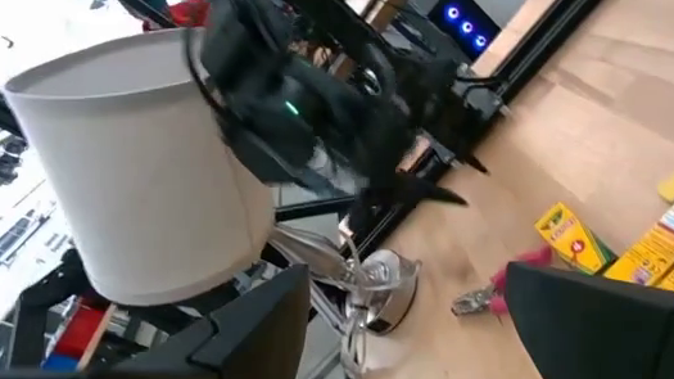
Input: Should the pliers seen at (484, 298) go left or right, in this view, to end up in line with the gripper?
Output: left
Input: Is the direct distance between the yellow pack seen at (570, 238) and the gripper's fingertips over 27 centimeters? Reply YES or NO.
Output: YES
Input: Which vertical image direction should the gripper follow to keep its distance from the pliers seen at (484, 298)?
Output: up
